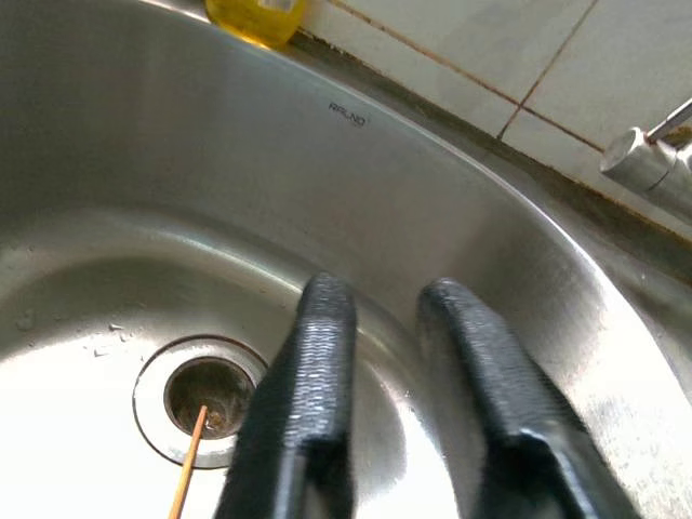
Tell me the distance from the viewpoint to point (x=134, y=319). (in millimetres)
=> Depth: 333 mm.
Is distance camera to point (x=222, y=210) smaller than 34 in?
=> yes
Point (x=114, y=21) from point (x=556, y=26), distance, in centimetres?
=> That's roughly 28.6 cm.
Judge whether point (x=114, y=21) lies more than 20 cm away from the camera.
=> yes
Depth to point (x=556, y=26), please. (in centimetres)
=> Depth: 29.7 cm.
